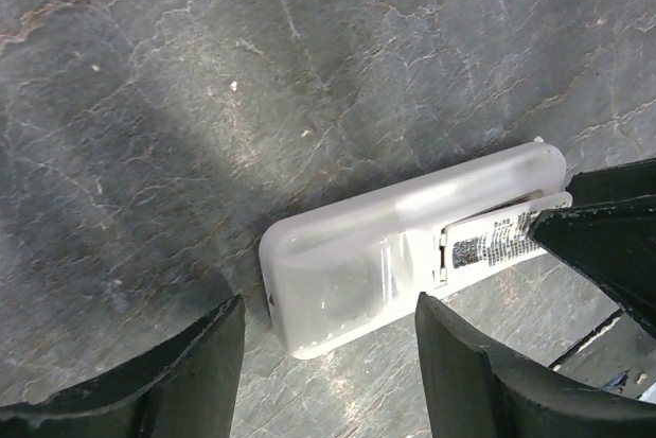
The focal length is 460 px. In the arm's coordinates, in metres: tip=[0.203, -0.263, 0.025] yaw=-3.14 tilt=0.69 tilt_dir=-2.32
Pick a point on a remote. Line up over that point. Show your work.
Remote: pixel (378, 264)
Going straight down, the gripper lands at: (329, 308)
Error right in the picture ≈ 0.016 m
Error up in the picture ≈ 0.013 m
Picture right, in the arm's axes = (cos(yaw), sin(yaw)) = (cos(-3.14), sin(-3.14)) = (-1.000, -0.002)
Picture up, in the arm's axes = (-sin(yaw), cos(yaw)) = (0.002, -1.000)
Move = error right × picture right + error up × picture up = 0.016 × (-1.000, -0.002) + 0.013 × (0.002, -1.000) = (-0.016, -0.013) m
Goal = tip + move = (0.203, -0.263) + (-0.016, -0.013) = (0.187, -0.276) m
Length of the move = √((-0.016)² + (-0.013)²) = 0.021 m
Lined up before moving (within 0.02 m)? 0.021 ≥ 0.02, so no
